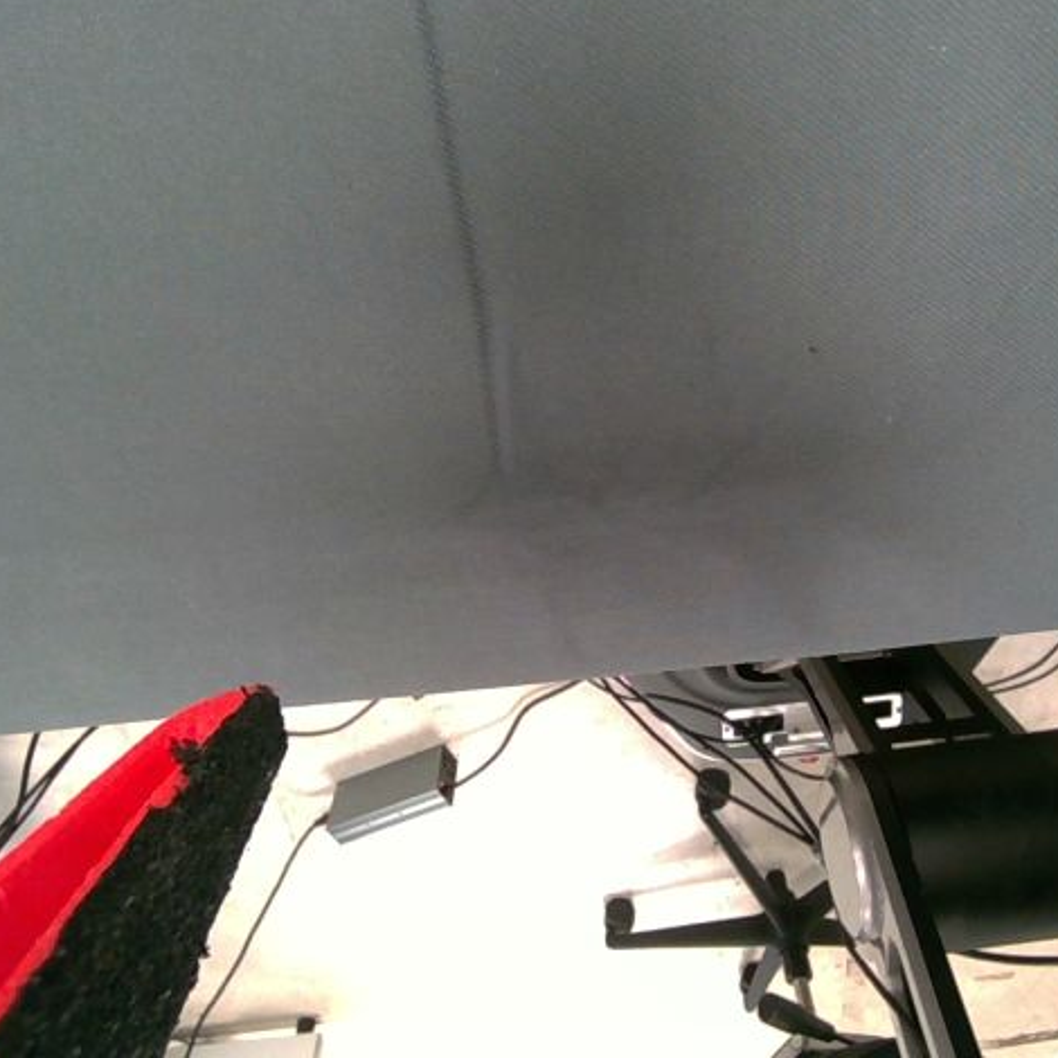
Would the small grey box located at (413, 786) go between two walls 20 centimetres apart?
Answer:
yes
